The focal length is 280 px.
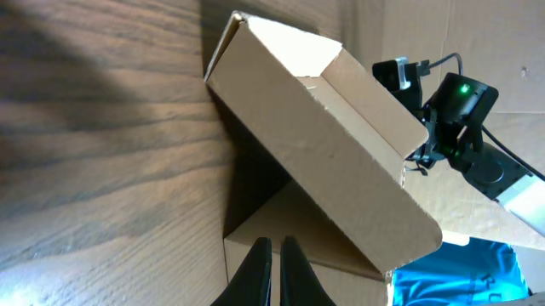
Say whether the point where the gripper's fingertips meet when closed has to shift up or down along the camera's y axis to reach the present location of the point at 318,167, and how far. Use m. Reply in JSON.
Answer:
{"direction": "up", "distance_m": 0.027}

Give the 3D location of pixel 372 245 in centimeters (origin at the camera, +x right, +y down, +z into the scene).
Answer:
(4.6, 4.3, 13.0)

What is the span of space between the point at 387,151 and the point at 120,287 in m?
0.249

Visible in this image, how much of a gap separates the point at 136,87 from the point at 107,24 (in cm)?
2.4

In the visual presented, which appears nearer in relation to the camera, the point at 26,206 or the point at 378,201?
the point at 26,206

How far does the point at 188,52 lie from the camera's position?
0.454 ft

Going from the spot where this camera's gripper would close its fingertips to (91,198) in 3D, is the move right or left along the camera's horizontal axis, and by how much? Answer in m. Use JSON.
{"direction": "left", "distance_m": 0.066}

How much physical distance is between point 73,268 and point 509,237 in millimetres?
1126

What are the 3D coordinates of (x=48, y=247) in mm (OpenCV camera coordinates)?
(-74, 31, 89)

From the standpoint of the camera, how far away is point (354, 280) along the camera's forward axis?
14.1 cm

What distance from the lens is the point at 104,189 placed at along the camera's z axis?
0.105 meters

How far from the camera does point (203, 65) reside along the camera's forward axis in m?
0.149

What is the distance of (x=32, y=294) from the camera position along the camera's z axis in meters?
0.087

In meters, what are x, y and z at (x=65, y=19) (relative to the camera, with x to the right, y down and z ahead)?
(-0.068, -0.043, 0.088)

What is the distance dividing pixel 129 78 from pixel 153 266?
86 millimetres

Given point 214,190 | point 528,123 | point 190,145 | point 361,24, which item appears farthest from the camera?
point 528,123

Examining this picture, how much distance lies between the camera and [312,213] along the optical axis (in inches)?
7.89

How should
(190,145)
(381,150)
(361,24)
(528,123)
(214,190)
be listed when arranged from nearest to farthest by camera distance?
(190,145) < (214,190) < (381,150) < (361,24) < (528,123)

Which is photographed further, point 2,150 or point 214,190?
point 214,190

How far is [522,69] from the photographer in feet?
2.400

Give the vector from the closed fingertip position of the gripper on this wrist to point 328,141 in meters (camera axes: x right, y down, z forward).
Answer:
(0.025, -0.039, 0.031)

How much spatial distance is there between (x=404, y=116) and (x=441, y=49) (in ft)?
2.248

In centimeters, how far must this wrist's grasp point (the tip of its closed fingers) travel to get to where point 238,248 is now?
8.6

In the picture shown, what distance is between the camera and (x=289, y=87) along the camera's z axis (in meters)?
0.128

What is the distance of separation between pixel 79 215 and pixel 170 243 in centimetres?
5.0

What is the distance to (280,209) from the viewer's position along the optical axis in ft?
0.703

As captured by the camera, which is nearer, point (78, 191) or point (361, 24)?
point (78, 191)
